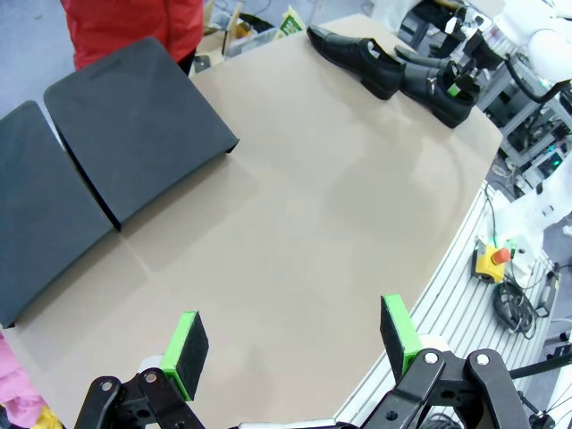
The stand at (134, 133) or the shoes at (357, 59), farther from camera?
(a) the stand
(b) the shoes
b

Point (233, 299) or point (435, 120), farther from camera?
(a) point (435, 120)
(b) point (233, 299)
a

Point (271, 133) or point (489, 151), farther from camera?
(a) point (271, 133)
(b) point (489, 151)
b

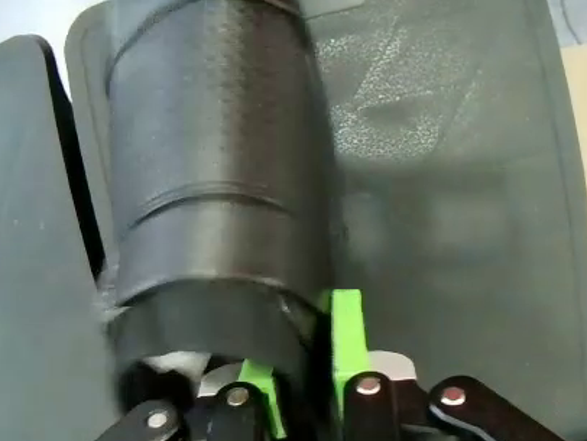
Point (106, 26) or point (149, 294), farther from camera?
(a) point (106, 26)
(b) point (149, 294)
a

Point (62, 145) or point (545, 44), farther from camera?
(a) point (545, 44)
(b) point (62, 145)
b

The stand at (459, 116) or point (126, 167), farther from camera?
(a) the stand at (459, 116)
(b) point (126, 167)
a

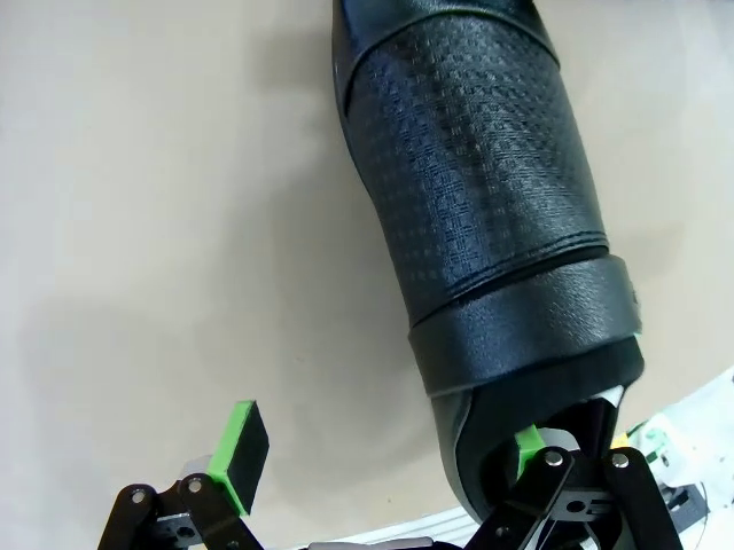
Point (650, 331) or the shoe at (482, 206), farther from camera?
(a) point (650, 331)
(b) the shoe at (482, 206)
a

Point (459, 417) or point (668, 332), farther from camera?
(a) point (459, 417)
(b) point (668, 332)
b

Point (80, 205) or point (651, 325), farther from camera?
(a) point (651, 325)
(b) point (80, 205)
a

